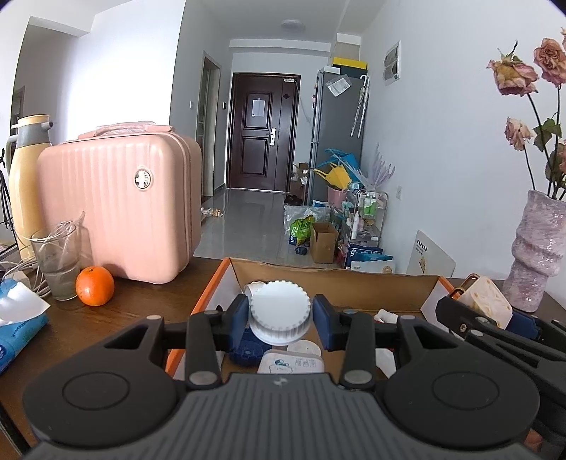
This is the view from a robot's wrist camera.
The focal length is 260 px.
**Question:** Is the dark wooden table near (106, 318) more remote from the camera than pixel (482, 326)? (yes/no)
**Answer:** Yes

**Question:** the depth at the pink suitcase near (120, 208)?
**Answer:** The pink suitcase near (120, 208) sits about 33.2cm away.

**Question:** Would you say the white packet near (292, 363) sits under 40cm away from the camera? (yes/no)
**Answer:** Yes

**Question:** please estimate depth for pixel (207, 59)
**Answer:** It's roughly 285.8cm from the lens.

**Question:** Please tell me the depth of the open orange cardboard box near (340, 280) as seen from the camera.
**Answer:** Depth: 36.4cm.

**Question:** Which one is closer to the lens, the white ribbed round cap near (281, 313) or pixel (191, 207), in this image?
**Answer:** the white ribbed round cap near (281, 313)

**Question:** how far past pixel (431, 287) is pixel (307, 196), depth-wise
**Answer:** 268.5cm farther.

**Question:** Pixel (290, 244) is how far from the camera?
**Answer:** Looks like 258.1cm.

